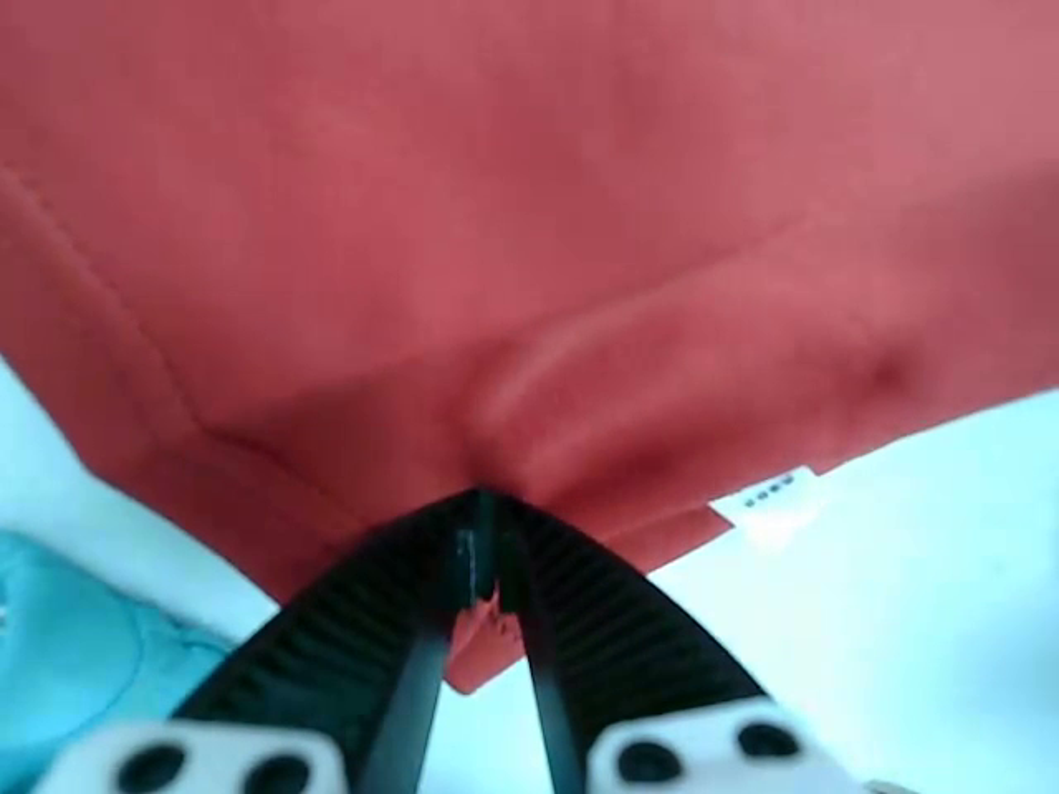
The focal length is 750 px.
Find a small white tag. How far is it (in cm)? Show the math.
Pixel: (773, 508)
Edges: (738, 528), (821, 495)
Apparent size = sqrt((821 - 738)**2 + (528 - 495)**2) = 89 px
Physical size ~ 1.4 cm
Depth = focal length * physical size / apparent size = 750 * 1.4 / 89 = 11.8 cm
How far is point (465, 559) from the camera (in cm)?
11.6
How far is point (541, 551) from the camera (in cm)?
10.9
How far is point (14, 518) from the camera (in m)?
0.11
